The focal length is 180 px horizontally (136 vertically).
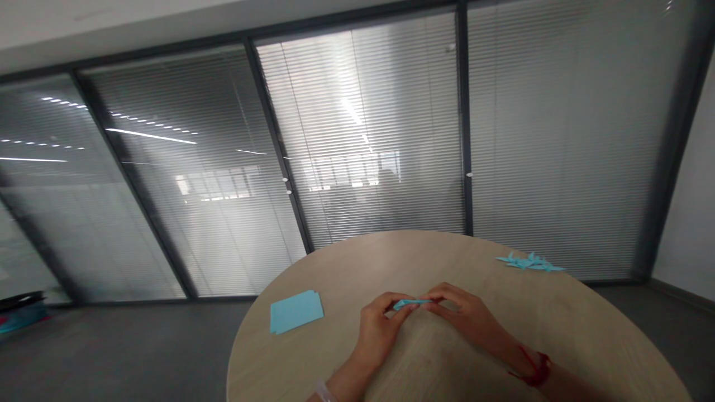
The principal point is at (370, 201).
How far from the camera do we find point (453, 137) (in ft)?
3.46

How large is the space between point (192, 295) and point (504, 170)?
9.568 feet

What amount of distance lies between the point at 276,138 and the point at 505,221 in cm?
155.1

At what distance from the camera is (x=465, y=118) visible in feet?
3.29

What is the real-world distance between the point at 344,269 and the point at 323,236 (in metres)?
0.77

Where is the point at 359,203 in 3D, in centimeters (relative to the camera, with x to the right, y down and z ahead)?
(-12.1, 2.7, 201.4)

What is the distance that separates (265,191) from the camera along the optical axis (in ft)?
13.43

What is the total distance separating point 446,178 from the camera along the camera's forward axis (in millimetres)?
1137

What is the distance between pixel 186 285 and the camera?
62.75 inches

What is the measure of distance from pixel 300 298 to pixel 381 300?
31.2cm

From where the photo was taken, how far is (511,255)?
1.915 feet

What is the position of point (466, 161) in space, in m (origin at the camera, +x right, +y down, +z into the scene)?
(0.576, -0.322, 1.067)

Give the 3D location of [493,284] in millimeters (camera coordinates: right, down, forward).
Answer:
(324, 288, 470)

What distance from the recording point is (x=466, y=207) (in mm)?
1140

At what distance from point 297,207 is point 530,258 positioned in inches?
46.80

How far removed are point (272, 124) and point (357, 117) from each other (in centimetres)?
257.9

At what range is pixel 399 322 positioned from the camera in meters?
0.28

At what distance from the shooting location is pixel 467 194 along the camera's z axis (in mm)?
1099
